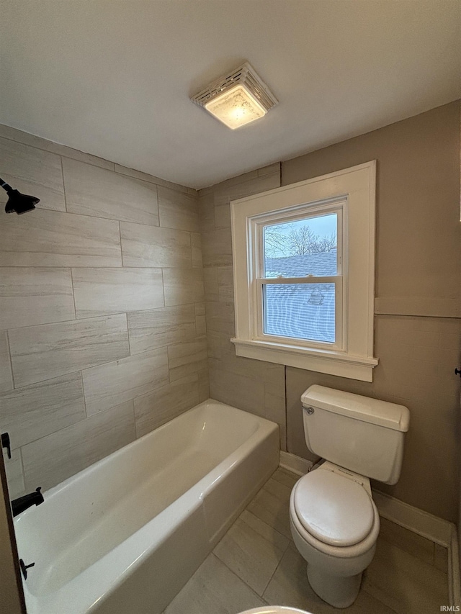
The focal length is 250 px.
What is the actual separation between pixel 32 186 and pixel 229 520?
7.15 feet

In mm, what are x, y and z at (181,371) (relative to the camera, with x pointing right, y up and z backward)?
(-417, -542, -2086)

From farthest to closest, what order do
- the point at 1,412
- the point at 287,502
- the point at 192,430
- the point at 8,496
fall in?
the point at 192,430, the point at 287,502, the point at 1,412, the point at 8,496

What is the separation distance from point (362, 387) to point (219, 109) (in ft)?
5.51

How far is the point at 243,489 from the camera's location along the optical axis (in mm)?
1571

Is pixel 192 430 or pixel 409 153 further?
pixel 192 430

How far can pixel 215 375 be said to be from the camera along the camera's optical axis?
2279 mm

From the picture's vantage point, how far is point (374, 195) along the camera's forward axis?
4.48 ft

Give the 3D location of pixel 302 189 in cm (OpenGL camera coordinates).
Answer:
(47, 77, -161)

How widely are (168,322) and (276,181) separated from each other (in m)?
1.32

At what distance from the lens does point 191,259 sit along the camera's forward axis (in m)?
2.14

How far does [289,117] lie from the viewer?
4.05ft

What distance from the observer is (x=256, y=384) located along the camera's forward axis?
6.61 feet

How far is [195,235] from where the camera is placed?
217 centimetres

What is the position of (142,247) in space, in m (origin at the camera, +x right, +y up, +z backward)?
(-0.64, 0.43, -1.79)

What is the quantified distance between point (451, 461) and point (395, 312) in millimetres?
818

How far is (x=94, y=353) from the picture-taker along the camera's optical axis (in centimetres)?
155

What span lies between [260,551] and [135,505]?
2.62 ft

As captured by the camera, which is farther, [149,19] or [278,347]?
[278,347]

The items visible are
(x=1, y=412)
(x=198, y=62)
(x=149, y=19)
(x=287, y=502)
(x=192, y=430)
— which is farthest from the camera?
(x=192, y=430)

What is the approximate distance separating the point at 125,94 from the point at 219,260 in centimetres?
123

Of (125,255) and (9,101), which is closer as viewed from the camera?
(9,101)

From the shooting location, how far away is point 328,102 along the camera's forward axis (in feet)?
3.73
